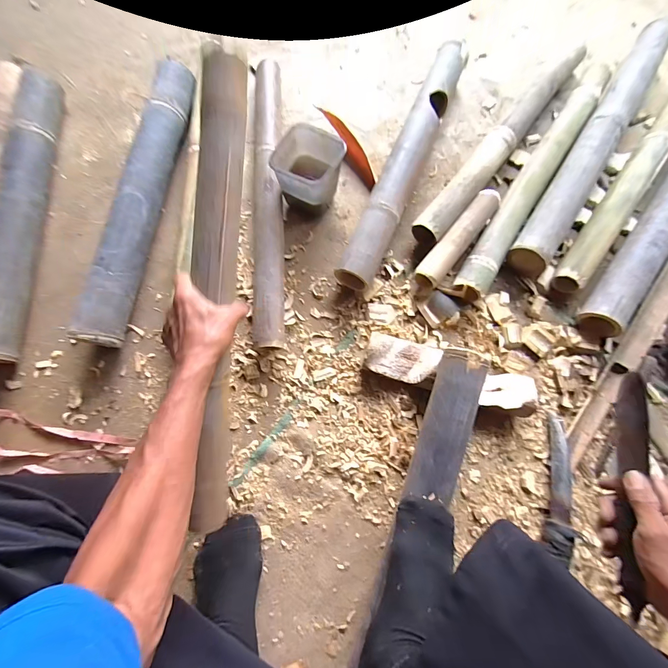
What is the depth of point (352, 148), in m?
0.73
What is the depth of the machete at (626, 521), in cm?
37.4
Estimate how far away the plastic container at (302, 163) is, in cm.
66.2
